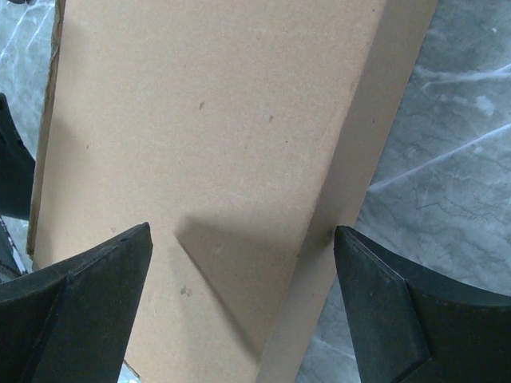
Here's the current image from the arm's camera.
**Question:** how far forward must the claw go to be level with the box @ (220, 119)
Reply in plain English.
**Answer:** Approximately 1.1 inches.

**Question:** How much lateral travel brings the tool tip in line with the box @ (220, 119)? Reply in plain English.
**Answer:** Roughly 0.3 inches to the left.

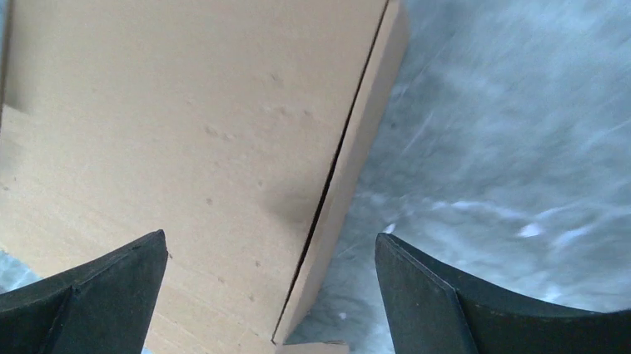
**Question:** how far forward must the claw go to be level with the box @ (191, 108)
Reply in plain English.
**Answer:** Approximately 3.2 inches.

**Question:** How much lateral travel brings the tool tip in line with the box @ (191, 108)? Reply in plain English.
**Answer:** Roughly 1.8 inches to the left.

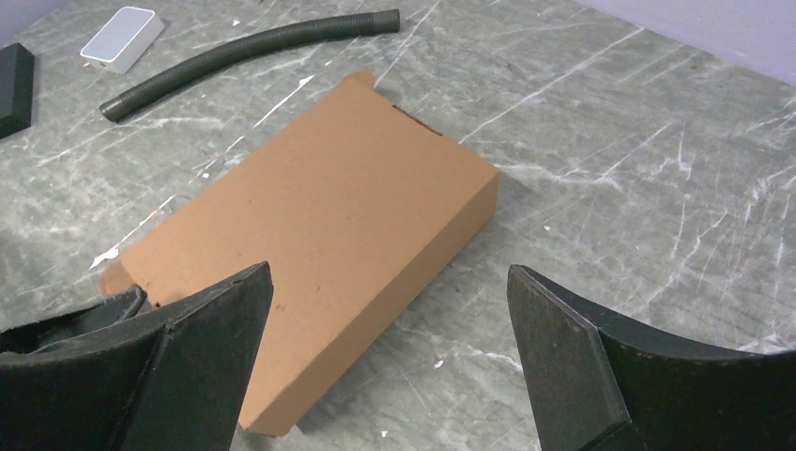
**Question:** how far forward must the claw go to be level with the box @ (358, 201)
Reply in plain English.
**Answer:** Approximately 5.7 inches.

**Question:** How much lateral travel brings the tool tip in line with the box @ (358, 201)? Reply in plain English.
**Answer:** Roughly 1.3 inches to the left.

